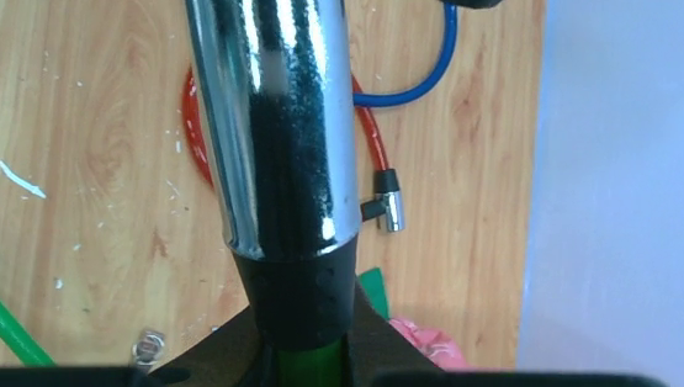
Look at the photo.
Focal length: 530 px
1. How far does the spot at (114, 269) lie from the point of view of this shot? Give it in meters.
About 0.371 m
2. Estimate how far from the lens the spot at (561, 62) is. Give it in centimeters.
About 70.4 cm
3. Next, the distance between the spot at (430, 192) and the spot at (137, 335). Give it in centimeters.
About 33.4 cm
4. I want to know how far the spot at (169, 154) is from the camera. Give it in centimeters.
About 39.3 cm
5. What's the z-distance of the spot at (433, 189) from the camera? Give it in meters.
About 0.584 m
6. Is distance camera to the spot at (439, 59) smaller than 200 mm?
No
